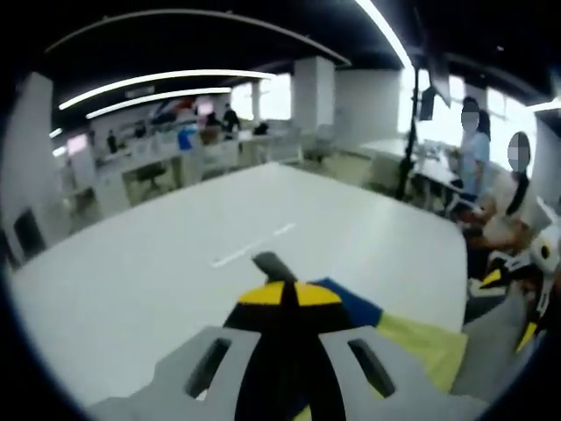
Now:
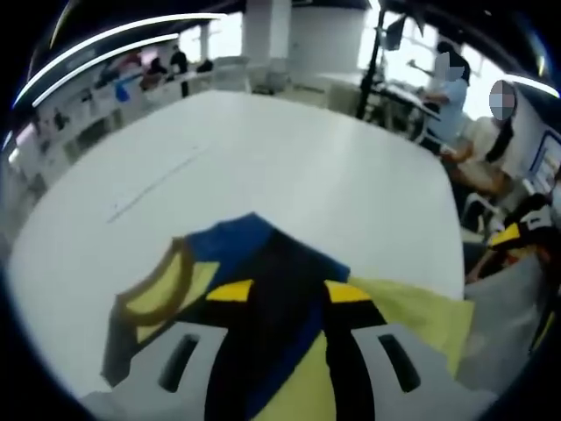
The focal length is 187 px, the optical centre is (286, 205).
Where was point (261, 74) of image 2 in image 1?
[310, 141]
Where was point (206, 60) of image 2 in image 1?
[261, 123]
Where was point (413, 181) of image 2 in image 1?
[434, 252]
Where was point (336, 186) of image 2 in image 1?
[378, 260]
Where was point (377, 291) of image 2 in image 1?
[397, 322]
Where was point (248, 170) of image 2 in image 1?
[321, 247]
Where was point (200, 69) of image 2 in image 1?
[256, 132]
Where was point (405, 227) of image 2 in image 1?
[422, 286]
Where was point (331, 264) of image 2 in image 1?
[373, 306]
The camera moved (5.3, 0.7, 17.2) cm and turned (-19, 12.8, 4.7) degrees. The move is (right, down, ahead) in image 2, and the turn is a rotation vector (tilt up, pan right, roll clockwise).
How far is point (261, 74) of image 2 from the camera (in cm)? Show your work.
Same point in image 1: (310, 141)
Lens distortion: too large to triangulate
Depth ≈ 277.8 cm
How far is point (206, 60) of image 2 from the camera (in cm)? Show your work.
Same point in image 1: (261, 123)
Lens distortion: too large to triangulate
Depth ≈ 193.2 cm
